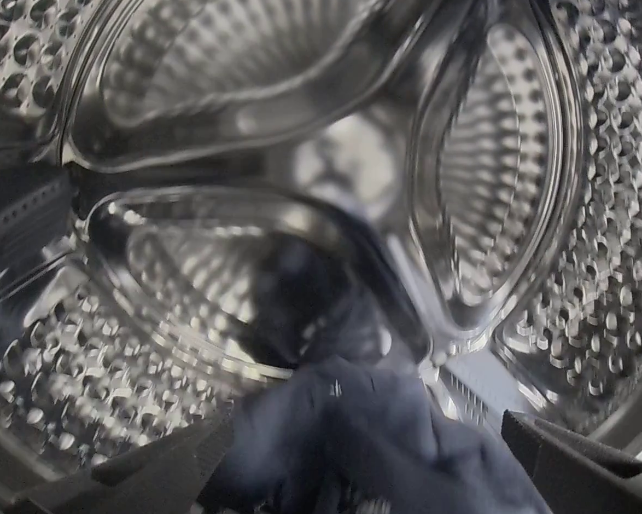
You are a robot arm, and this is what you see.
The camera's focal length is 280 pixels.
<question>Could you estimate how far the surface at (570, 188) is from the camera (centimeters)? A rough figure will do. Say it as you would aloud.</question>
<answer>Twenty-one centimetres.</answer>
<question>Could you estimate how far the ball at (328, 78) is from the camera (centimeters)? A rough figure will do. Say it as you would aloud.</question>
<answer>Not in view.</answer>
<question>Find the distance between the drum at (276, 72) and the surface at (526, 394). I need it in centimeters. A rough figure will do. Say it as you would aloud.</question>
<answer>Thirty-four centimetres.</answer>
